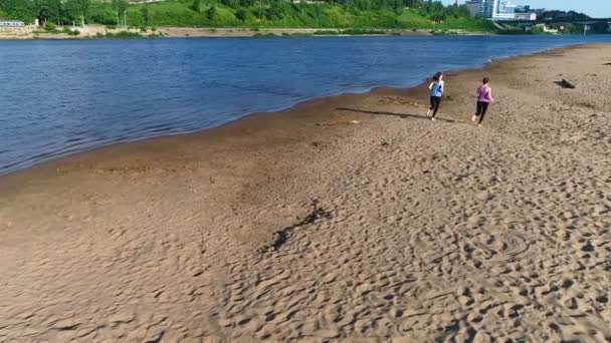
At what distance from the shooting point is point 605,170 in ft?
42.6

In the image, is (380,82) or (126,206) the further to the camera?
(380,82)

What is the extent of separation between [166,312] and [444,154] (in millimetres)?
11114

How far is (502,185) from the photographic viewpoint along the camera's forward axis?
1230 centimetres

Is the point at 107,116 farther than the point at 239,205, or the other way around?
the point at 107,116

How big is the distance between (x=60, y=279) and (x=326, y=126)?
48.8ft

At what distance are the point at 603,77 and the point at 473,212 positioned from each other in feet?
108

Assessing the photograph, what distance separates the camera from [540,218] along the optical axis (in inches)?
403

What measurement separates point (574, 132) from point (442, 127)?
5.13m

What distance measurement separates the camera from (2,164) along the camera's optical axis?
1587 centimetres

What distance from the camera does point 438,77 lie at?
19688mm

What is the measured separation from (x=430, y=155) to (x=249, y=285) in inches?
367

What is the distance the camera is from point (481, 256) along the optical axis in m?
8.78

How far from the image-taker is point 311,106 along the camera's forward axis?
2742 centimetres

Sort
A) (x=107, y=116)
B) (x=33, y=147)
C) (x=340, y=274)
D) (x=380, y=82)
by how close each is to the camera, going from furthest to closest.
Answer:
(x=380, y=82), (x=107, y=116), (x=33, y=147), (x=340, y=274)

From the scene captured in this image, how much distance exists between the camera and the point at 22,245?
993 centimetres

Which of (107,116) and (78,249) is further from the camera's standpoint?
(107,116)

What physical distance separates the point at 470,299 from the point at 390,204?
14.0 ft

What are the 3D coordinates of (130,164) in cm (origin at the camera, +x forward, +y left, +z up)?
(1580, 635, 24)

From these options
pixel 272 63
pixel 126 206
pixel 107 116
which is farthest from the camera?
pixel 272 63

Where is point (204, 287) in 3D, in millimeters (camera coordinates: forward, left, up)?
(8320, 1926, -2213)

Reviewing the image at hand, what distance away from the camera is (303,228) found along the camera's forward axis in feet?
34.6

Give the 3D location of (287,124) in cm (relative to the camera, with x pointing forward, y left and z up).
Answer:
(2266, 91, 243)
